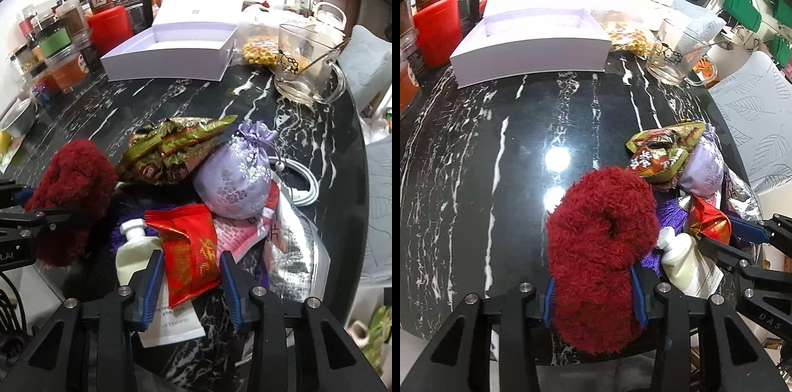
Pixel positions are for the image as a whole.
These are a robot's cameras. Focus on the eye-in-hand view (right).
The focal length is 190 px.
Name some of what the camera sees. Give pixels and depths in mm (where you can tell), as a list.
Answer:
- open white box (533,45)
- pale cushioned chair (774,120)
- black marble table (472,180): 146 mm
- fluffy dark red scrunchie (600,235): 84 mm

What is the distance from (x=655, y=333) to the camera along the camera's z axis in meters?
0.133

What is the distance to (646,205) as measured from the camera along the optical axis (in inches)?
3.63

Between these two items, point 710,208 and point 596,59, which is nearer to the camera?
point 710,208

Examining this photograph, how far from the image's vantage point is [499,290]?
0.397 ft

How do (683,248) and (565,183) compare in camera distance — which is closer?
(683,248)

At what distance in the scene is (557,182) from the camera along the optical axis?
0.163 metres

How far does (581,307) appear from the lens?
0.249ft

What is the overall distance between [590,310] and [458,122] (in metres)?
0.232

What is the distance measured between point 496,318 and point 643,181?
0.101m

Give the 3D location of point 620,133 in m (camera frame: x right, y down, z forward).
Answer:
(0.028, -0.069, 0.198)

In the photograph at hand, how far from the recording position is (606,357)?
118mm

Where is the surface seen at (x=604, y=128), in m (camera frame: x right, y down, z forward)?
(0.010, -0.074, 0.196)

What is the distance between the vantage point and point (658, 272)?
5.76 inches

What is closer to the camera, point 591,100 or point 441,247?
point 441,247

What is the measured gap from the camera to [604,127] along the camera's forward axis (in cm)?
19.6

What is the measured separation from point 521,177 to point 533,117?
0.075 m
